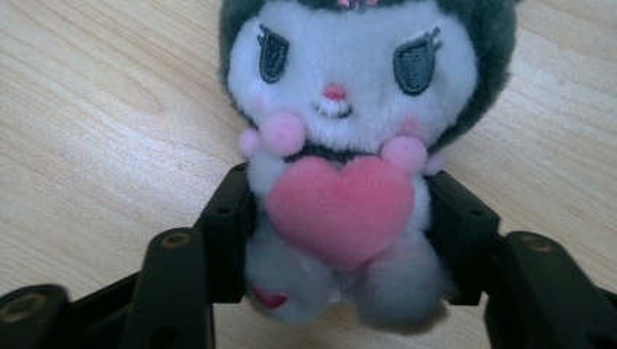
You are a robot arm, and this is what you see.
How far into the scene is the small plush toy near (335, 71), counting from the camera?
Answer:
6.7 cm.
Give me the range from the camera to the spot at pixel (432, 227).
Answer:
8.3 cm.
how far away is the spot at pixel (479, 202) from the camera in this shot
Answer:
7.6 cm.
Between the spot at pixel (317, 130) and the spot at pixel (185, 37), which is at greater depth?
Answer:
The spot at pixel (185, 37).
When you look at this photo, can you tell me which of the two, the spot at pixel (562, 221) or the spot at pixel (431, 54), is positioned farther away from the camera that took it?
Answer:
The spot at pixel (562, 221).
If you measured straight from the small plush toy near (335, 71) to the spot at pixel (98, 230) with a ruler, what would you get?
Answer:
11.0 cm.
